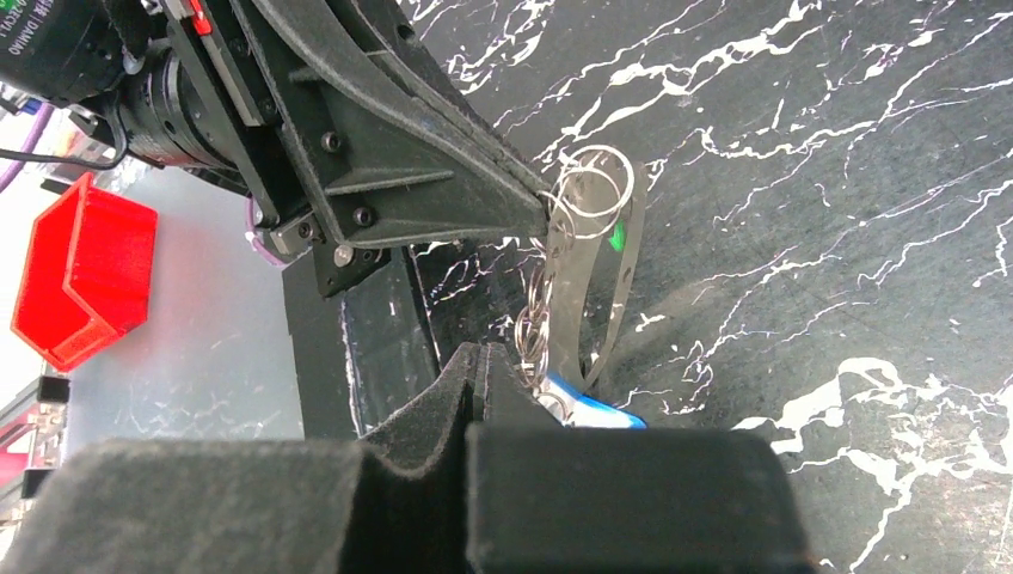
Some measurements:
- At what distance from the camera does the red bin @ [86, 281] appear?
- Its depth is about 505 millimetres.
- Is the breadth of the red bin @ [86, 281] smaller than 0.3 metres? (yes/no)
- yes
